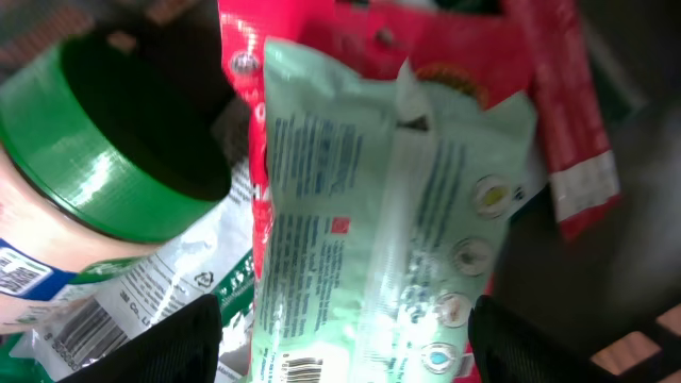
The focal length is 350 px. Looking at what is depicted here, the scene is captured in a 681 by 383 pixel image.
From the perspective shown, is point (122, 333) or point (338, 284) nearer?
point (338, 284)

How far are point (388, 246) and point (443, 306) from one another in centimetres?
2.7

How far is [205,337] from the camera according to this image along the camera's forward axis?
88 mm

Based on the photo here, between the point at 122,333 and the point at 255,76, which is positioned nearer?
the point at 255,76

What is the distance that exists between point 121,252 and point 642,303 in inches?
9.08

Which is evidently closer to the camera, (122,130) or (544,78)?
(122,130)

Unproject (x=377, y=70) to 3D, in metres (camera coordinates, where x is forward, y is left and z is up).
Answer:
(0.125, -0.012, 0.044)

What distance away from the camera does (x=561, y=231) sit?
0.165 meters

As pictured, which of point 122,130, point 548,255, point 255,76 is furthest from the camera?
point 548,255

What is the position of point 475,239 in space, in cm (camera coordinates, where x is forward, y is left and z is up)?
(10.4, -4.0, -1.4)

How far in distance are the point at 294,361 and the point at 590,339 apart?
156mm

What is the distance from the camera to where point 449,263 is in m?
0.105

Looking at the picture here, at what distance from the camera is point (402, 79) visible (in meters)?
0.101

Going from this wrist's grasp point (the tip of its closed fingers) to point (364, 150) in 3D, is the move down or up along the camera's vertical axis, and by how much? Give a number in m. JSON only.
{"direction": "up", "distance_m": 0.045}

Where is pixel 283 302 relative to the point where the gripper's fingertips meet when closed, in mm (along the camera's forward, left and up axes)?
(10, 17, 0)

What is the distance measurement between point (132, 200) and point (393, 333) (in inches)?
3.38

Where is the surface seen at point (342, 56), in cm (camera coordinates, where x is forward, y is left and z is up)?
(12.3, 0.1, 4.8)

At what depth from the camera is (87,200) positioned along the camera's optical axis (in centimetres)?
8.9

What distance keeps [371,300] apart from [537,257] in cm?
10.6

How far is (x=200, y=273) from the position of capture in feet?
0.500

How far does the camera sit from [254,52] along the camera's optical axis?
0.118 metres

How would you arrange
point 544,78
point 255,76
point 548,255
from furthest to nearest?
point 548,255, point 544,78, point 255,76

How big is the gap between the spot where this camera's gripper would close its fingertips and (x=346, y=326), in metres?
0.015

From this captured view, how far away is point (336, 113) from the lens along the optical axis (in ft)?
0.317

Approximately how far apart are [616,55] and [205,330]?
0.193 meters

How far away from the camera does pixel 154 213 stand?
99 millimetres

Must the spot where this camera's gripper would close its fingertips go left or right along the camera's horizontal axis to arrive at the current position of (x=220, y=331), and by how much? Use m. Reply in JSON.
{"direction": "left", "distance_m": 0.035}
